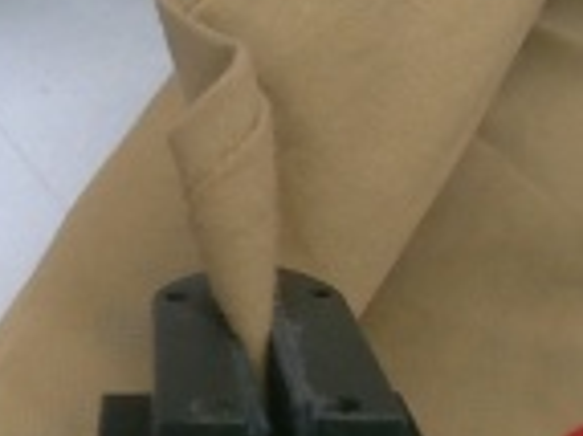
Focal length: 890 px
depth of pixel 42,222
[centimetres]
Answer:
20.9
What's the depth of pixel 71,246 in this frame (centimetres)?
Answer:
19.7
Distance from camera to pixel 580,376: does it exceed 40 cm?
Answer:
nope
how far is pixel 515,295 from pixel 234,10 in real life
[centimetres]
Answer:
9.3
